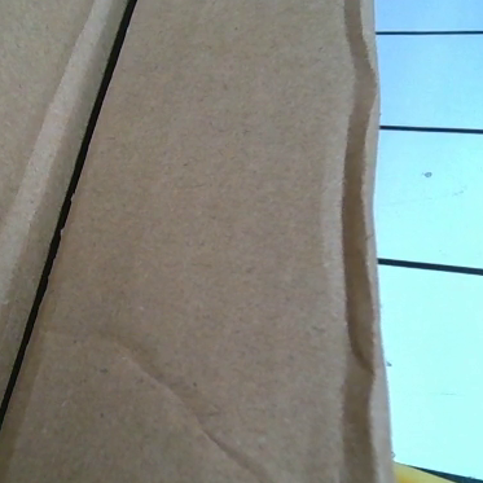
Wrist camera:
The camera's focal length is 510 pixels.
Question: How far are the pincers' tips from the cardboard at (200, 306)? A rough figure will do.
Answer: My estimate: 4 centimeters.

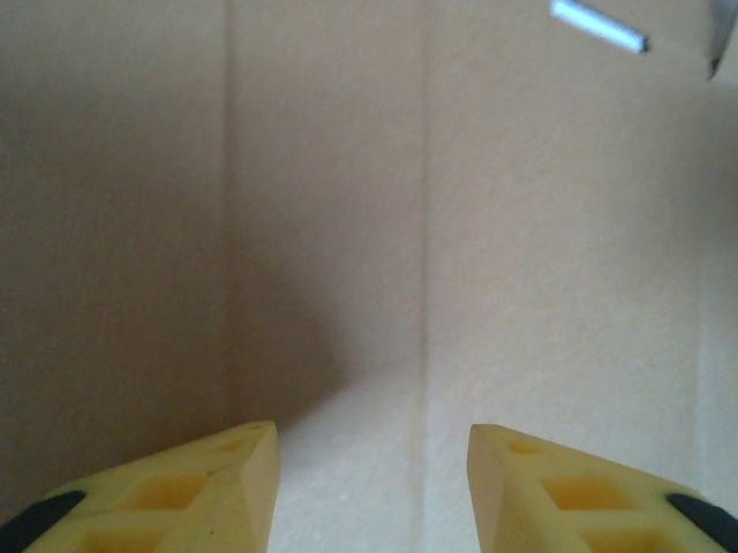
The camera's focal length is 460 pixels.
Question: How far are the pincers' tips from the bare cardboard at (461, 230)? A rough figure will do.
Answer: My estimate: 7 centimeters.

